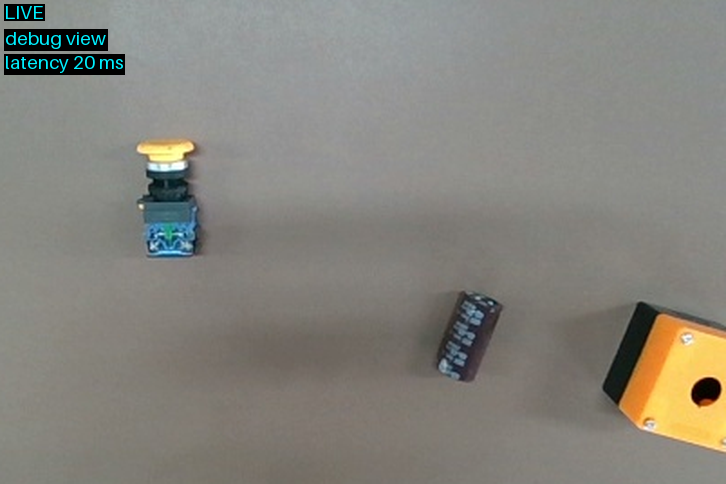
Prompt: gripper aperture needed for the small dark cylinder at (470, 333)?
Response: 33 millimeters

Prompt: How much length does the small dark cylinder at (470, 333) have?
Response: 65 millimeters

